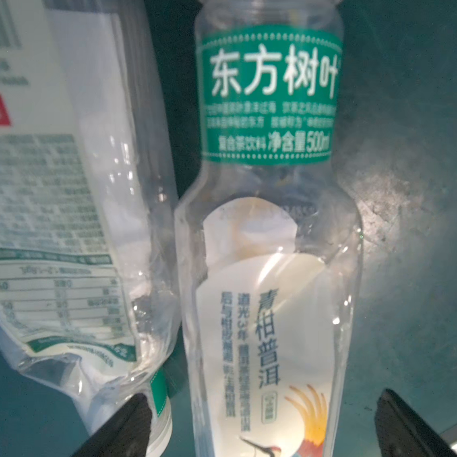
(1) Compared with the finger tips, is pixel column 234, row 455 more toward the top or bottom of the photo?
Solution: bottom
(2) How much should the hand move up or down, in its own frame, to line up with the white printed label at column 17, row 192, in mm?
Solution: up 68 mm
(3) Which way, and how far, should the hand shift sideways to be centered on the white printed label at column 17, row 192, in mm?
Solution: left 62 mm
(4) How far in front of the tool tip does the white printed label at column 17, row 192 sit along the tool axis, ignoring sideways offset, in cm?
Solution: 0.7 cm
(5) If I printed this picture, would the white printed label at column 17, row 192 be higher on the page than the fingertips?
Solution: yes
